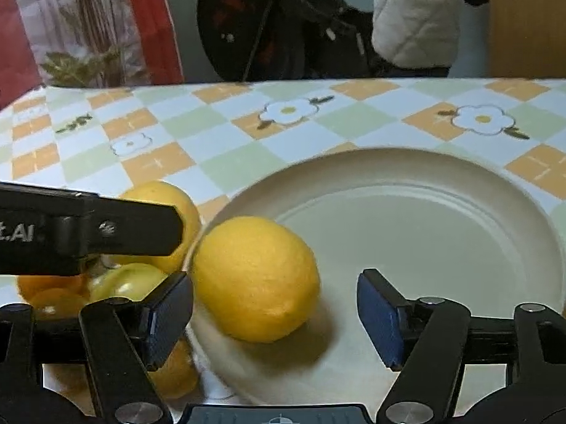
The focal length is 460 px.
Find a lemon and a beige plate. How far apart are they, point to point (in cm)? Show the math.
Lemon: at (257, 279), depth ≈ 19.0 cm
Beige plate: at (438, 223), depth ≈ 25.7 cm
Gap in the image plane ≈ 10.3 cm
Depth gap = 25.7 - 19.0 = 6.7 cm
Straight-line distance = √(gap in the image plane² + depth gap²) = √(10.3² + 6.7²) = 12.3 cm
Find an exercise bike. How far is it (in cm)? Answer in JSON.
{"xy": [270, 20], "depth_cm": 123.3}
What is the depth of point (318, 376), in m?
0.19
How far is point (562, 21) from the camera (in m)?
0.48
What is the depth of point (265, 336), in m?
0.19
